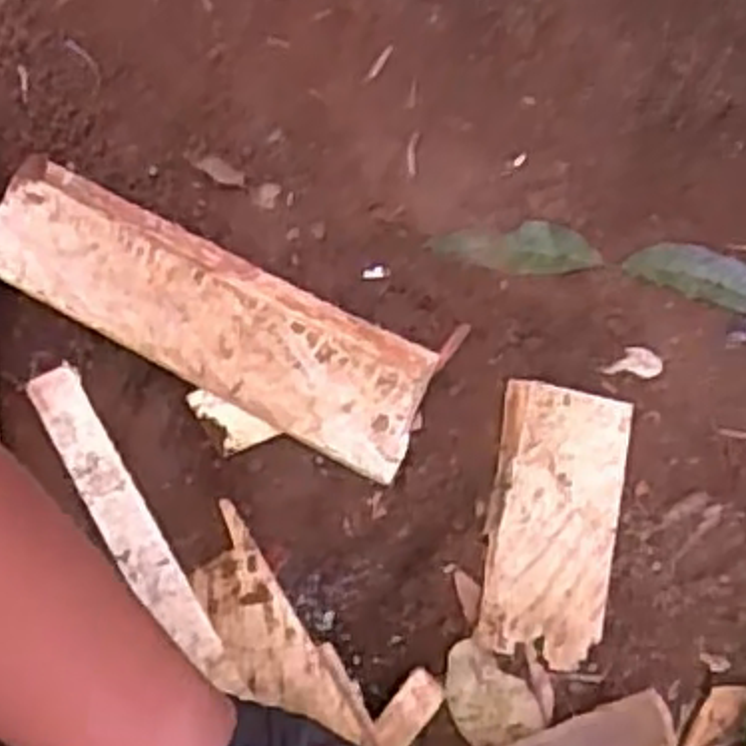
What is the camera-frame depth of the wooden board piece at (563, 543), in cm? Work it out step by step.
Edge pixels: (583, 392), (548, 668)
Actual size across the line of sight ≈ 16.5 cm
Apparent size = √((583 - 548)² + (668 - 392)²) = 278 px
Focal length ≈ 1150 px
Depth = focal length × actual size / apparent size = 1150 × 16.5 / 278 = 68.3 cm
